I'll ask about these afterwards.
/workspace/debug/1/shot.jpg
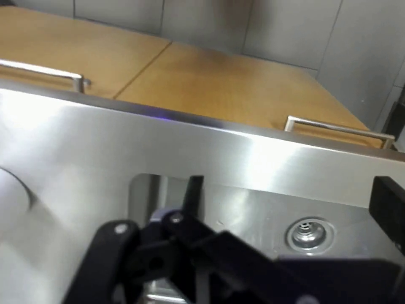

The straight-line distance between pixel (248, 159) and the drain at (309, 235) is 0.485 meters.
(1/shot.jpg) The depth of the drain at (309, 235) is 0.760 meters.
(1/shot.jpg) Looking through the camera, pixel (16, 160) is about 0.396 meters away.
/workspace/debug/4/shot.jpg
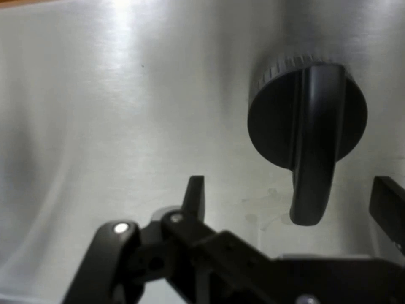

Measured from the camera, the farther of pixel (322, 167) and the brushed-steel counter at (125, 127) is the brushed-steel counter at (125, 127).
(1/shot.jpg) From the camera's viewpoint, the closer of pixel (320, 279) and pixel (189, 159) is pixel (320, 279).
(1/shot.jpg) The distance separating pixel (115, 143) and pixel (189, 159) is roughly 0.090 meters.
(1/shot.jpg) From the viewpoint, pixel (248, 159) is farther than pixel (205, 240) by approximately 0.276 meters.
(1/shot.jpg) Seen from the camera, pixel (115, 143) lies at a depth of 0.375 meters.
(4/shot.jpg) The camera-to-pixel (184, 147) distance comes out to 0.235 meters.
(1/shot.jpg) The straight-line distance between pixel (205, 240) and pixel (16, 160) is 0.375 meters.
